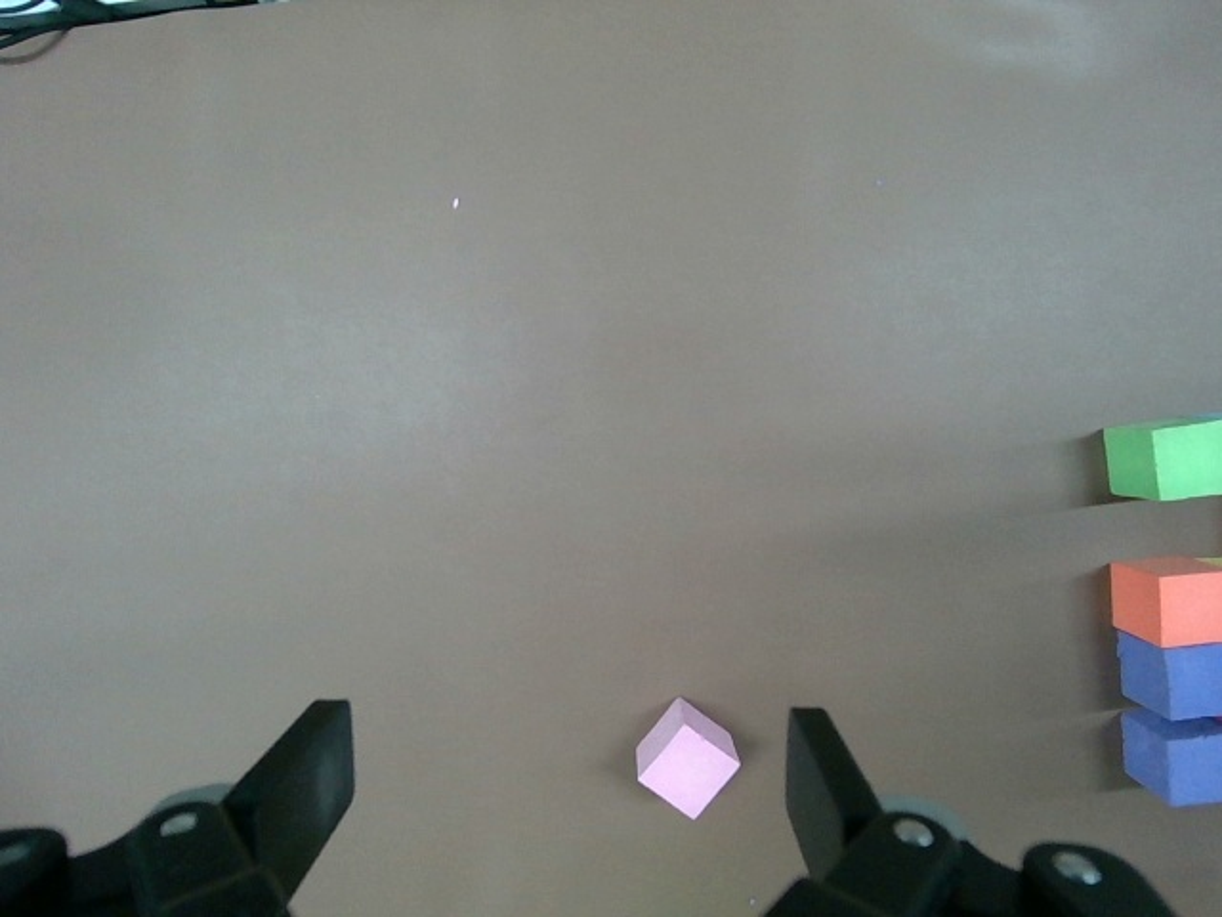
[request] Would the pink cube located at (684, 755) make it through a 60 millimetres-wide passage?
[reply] No.
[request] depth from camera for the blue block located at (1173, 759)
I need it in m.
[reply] Approximately 0.611 metres.
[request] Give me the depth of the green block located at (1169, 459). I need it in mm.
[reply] Approximately 579 millimetres.
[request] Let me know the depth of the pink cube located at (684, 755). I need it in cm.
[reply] Approximately 61.5 centimetres.
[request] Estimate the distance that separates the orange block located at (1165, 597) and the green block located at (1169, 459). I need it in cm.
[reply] Approximately 11.4 centimetres.
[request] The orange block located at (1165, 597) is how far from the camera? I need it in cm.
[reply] Approximately 59.7 centimetres.
